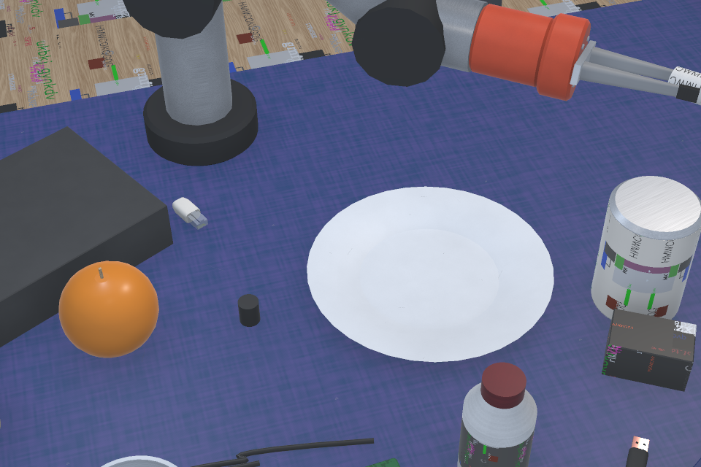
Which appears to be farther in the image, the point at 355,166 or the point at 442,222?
the point at 355,166

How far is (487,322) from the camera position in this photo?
91.8 cm

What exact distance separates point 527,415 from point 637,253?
18.2 cm

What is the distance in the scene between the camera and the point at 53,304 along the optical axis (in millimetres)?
932

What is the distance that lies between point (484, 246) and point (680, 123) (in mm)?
282

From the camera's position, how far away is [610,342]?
865 millimetres

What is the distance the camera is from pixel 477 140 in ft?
3.629

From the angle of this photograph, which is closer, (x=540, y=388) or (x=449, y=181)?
(x=540, y=388)

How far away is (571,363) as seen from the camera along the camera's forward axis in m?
0.897

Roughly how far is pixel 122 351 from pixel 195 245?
0.153 meters

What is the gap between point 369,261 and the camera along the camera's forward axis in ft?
3.207

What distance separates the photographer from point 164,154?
1.079 meters

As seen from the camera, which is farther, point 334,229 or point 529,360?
point 334,229

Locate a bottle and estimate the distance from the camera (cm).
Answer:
[498, 420], 75.4 cm

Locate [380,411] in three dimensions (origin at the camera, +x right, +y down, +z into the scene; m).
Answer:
(0.024, 0.138, 0.864)

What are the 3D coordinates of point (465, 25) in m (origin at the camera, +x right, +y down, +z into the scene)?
(0.102, -0.185, 0.989)

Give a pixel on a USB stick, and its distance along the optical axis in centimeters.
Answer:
(638, 452), 82.2 centimeters

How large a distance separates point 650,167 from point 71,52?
6.876 feet

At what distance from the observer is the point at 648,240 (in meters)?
0.852
